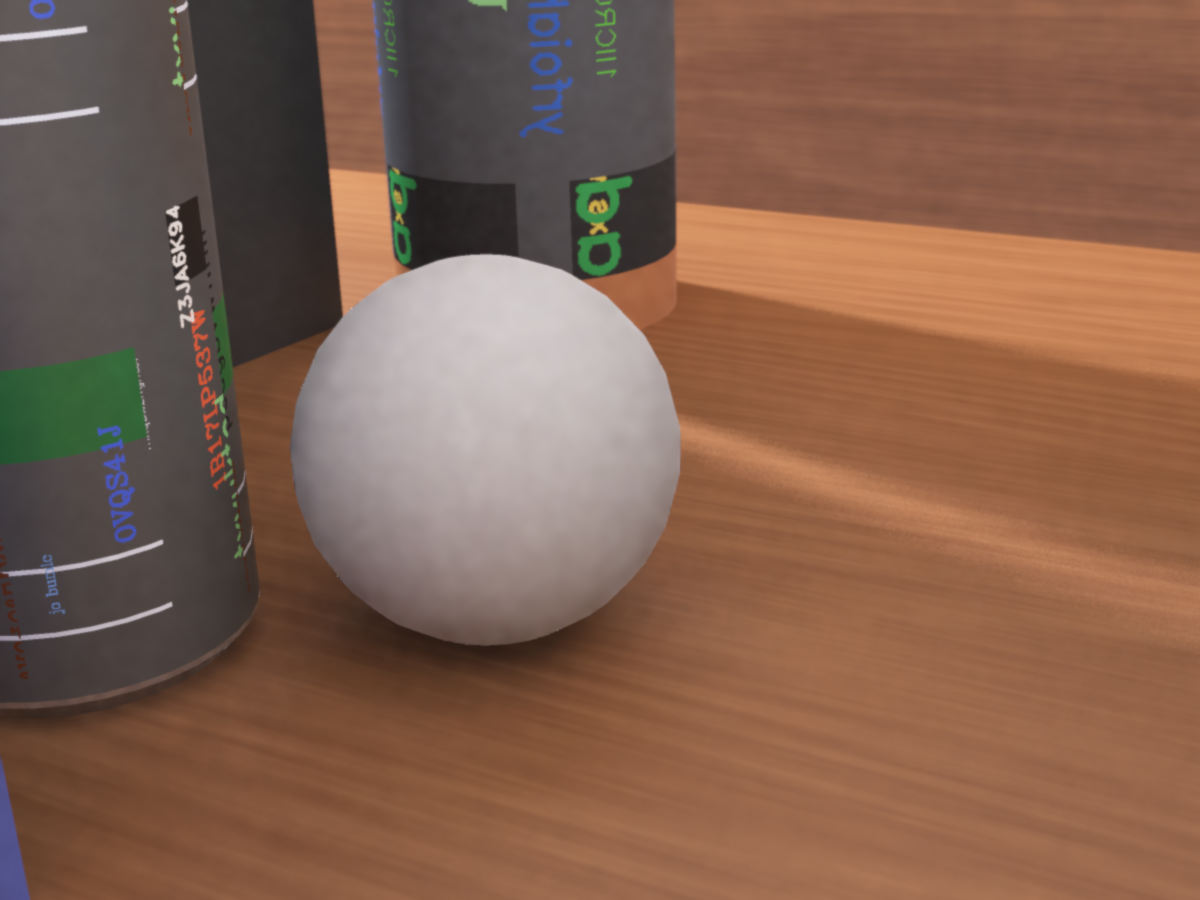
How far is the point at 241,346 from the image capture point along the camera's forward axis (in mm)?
356

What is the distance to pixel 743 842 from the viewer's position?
0.623 feet

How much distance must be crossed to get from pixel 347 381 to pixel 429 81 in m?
0.153

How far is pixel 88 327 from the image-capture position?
19.9cm

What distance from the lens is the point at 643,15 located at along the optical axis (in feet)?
1.140

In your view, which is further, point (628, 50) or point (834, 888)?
point (628, 50)

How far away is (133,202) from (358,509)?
0.049m

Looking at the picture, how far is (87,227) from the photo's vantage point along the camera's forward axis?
19.6 cm

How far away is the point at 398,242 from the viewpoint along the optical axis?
14.74 inches

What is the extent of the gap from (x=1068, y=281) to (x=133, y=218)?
26.7cm

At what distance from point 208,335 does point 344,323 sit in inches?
0.73

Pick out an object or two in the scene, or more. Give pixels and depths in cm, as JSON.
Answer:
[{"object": "ball", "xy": [485, 450], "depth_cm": 20.4}]

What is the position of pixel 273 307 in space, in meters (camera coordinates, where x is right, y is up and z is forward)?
(-0.075, 0.033, 0.362)

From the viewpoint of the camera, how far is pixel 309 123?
361 millimetres

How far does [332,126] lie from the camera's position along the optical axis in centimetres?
73.5

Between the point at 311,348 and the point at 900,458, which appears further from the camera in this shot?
the point at 311,348

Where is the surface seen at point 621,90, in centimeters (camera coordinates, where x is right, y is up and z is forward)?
(0.5, 7.9, 34.8)

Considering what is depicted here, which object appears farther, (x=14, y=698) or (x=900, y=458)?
(x=900, y=458)
